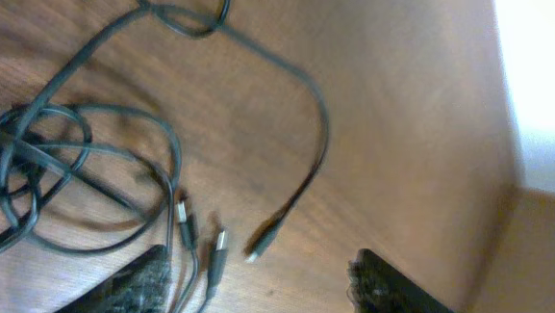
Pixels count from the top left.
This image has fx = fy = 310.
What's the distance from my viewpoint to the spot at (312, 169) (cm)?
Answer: Close to 27.3 centimeters.
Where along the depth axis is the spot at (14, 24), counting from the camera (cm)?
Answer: 12.5 centimeters, roughly.
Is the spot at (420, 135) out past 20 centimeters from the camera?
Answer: yes
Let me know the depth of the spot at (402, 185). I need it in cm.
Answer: Looks like 39.6 centimeters.
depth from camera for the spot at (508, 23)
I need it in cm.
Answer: Close to 48.5 centimeters.
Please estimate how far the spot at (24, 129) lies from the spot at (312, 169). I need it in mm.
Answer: roughly 200 millimeters
